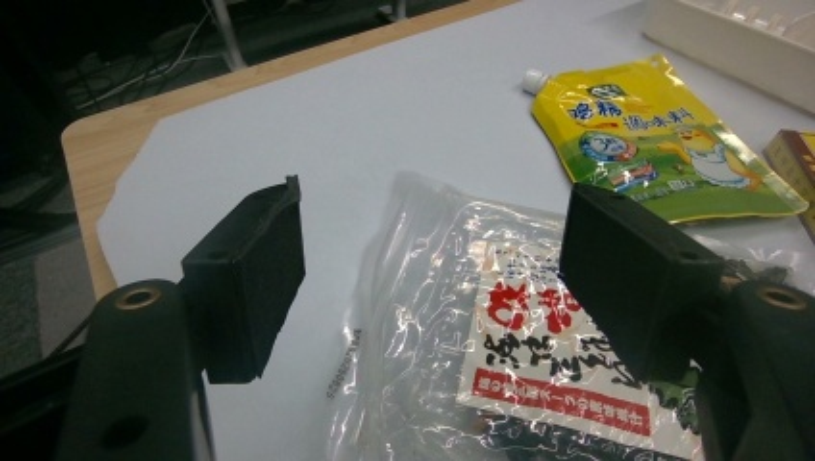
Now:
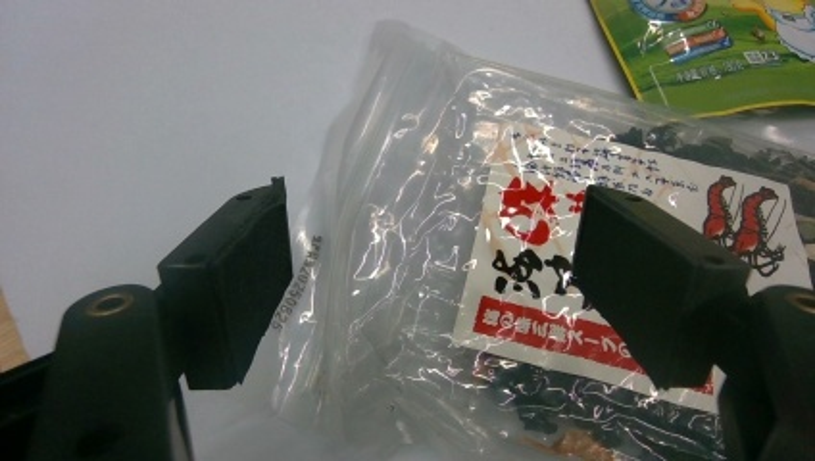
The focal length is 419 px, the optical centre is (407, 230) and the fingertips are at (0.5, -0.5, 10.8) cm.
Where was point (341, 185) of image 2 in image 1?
[374, 291]
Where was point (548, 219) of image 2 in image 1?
[523, 311]
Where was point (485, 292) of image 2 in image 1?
[479, 365]
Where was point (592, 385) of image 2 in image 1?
[559, 430]
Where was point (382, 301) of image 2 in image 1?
[405, 373]
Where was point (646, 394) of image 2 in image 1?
[600, 436]
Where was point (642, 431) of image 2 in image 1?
out of view
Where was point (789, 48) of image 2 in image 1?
[702, 177]
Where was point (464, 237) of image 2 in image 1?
[462, 326]
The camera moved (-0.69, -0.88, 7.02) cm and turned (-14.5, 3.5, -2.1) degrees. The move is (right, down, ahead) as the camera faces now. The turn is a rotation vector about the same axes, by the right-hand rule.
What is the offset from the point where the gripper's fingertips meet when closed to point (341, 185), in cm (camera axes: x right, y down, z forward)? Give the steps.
In image 1: (374, 291)
Lens distortion: small
Corrected for the turn = (374, 291) rotated by (14.5, -3.5, 2.1) degrees = (348, 183)
Disparity in x = 348 - 341 = 7 px, too small to triangulate
Depth ≈ 18.8 cm
Right of the camera = (x - centre x) · depth / focal length = (341 - 407) · 18.8 / 419 = -3.0 cm
Down from the camera = (y - centre y) · depth / focal length = (185 - 230) · 18.8 / 419 = -2.0 cm
From the fingertips = (right, down, depth) - fingertips = (-3.0, -2.0, 18.8) - (0.5, -0.5, 10.8) = (-3.5, -1.5, 8.0) cm
Between the fingers? no
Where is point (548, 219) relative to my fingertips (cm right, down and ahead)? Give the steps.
In image 1: (523, 311)
Lens distortion: small
Corrected for the turn = (523, 311) rotated by (14.5, -3.5, 2.1) degrees = (493, 207)
Disparity in x = 493 - 548 = -55 px
Pixels from centre = 493 - 407 = 86 px
Depth = (focal length · move right - pixels from centre · move ahead) / disparity = (419 · (-0.69) - 86 · 7.02) / (-55) = (-289.11 - 603.72) / (-55) = -892.83 / (-55) = 16.2 cm
Right of the camera = (x - centre x) · depth / focal length = (548 - 407) · 16.2 / 419 = 5.5 cm
Down from the camera = (y - centre y) · depth / focal length = (219 - 230) · 16.2 / 419 = -0.4 cm
From the fingertips = (right, down, depth) - fingertips = (5.5, -0.4, 16.2) - (0.5, -0.5, 10.8) = (5.0, 0.1, 5.4) cm
Between the fingers? no
